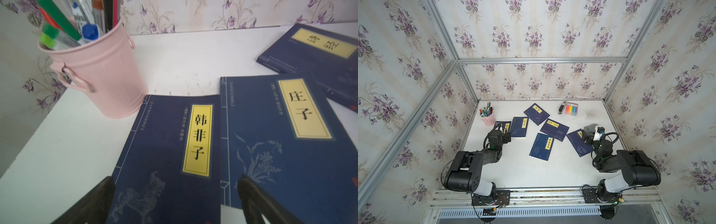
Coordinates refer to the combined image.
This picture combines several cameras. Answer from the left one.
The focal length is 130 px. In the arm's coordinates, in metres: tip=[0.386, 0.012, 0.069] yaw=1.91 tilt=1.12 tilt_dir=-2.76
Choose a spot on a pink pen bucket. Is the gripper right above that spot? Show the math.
Pink pen bucket: pixel (101, 77)
Going straight down, the gripper lands at: (183, 192)
Error right in the image ≈ -0.094 m
Error up in the image ≈ 0.109 m
Image right, in the arm's axes = (cos(yaw), sin(yaw)) = (cos(1.91), sin(1.91)) = (-0.333, 0.943)
Image up, in the arm's axes = (-sin(yaw), cos(yaw)) = (-0.943, -0.333)
Move = error right × image right + error up × image up = -0.094 × (-0.333, 0.943) + 0.109 × (-0.943, -0.333) = (-0.071, -0.125) m
Goal = tip + move = (0.386, 0.012) + (-0.071, -0.125) = (0.315, -0.113) m
Distance to move = √((-0.071)² + (-0.125)²) = 0.144 m
Lined up (within 0.02 m)? 0.144 ≥ 0.02, so no
